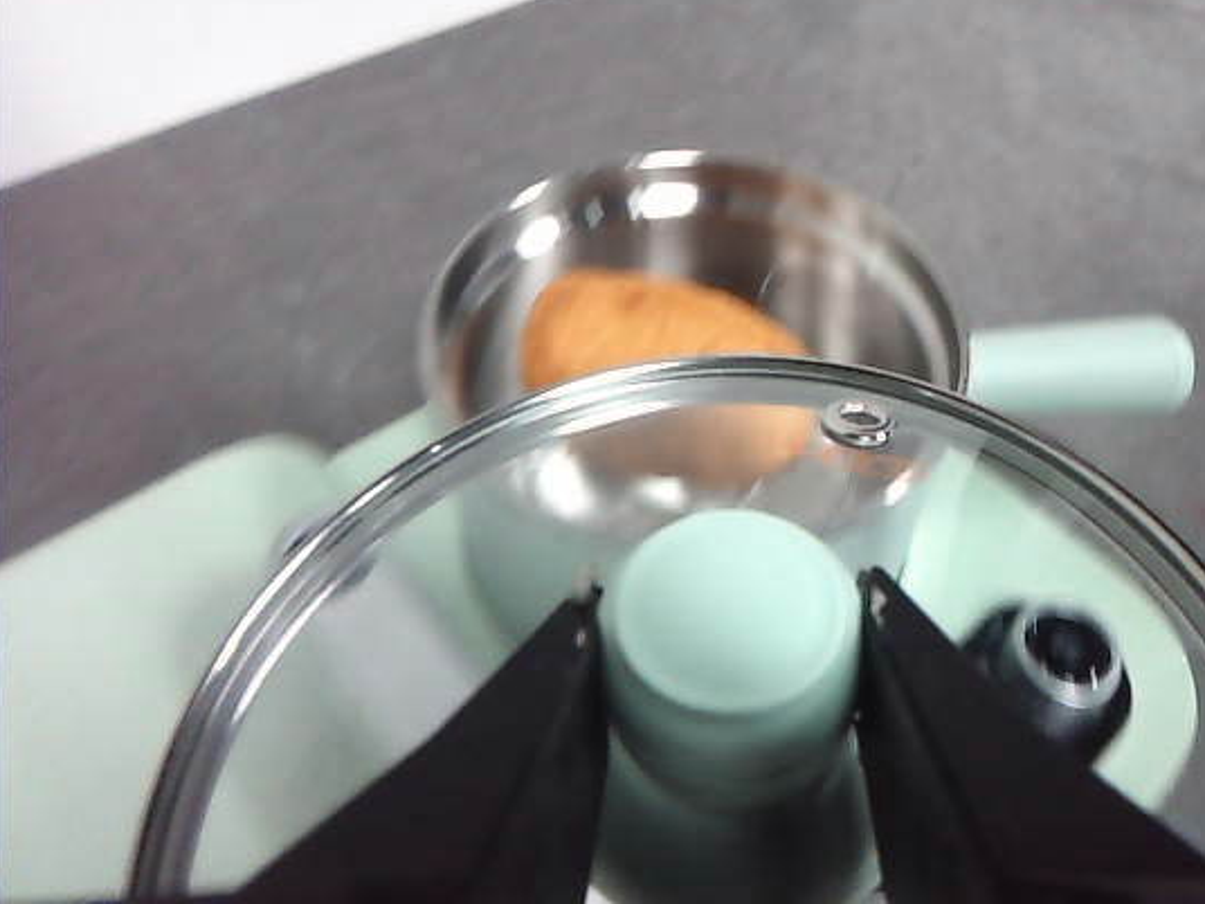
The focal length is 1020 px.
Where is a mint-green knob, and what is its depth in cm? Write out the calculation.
Location: (731, 612)
Edges: (730, 511), (730, 803)
Size in the image = 803 − 511 = 292 px
Real size ≈ 3.1 cm
Distance = focal length × real size / size in the image = 1020 × 3.1 / 292 = 10.8 cm
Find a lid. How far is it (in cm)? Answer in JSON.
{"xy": [396, 655], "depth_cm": 16.5}
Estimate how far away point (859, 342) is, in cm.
34.3
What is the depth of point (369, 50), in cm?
63.8
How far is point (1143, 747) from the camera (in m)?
0.306
